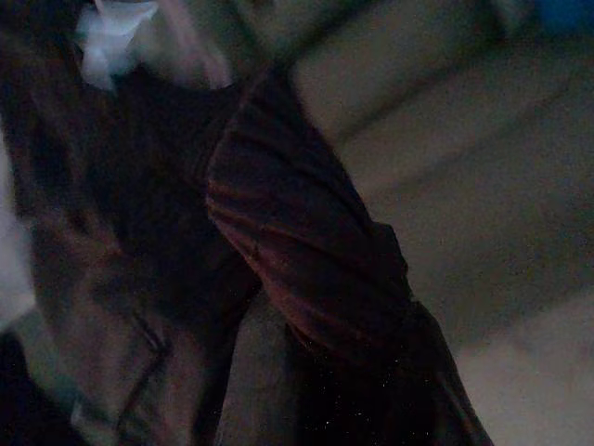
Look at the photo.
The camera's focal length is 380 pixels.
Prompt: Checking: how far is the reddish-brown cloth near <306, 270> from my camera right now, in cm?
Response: 6.2 cm

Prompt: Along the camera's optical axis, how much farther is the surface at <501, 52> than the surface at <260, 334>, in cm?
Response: 79.7 cm

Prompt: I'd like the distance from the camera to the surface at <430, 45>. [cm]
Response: 87.8 cm

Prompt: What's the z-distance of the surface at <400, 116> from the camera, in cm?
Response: 88.9 cm

